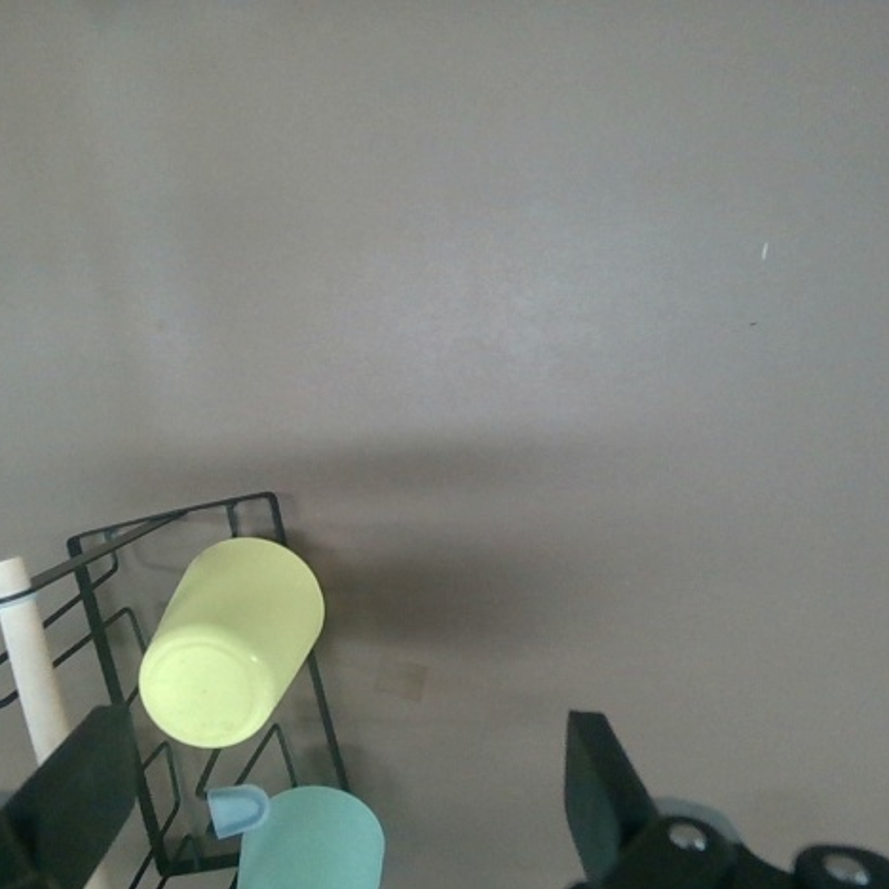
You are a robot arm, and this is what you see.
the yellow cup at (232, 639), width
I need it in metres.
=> 0.064 metres
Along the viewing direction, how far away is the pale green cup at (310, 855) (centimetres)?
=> 33.6 centimetres
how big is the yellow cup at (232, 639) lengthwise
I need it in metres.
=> 0.105 metres
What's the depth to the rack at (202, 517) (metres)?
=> 0.449 metres
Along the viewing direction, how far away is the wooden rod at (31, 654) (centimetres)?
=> 27.6 centimetres
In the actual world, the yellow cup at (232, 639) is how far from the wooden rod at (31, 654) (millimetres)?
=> 75 millimetres
